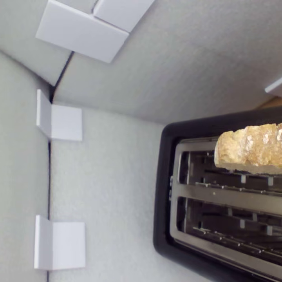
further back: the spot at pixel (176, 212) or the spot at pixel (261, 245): the spot at pixel (176, 212)
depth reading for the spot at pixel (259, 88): 0.605 m
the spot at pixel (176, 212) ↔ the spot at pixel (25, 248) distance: 0.231 m
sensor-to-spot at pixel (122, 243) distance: 0.531 m
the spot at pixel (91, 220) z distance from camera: 0.522 m
